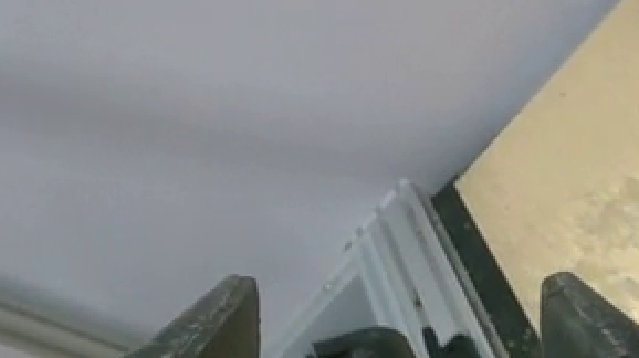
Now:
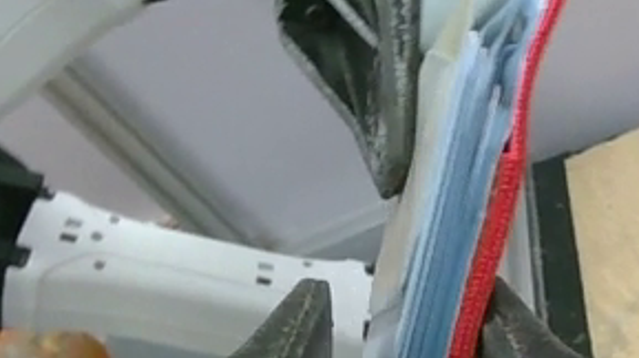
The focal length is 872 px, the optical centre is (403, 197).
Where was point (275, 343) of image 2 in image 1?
on the gripper
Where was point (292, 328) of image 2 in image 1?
on the gripper
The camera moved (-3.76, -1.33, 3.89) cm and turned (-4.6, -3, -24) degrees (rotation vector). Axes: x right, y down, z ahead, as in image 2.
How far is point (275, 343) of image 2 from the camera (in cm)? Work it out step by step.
Same point in image 1: it moves with the camera, so can't triangulate
Depth ≈ 11.1 cm
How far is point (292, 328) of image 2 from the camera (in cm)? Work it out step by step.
Same point in image 1: it moves with the camera, so can't triangulate
Depth ≈ 11.6 cm
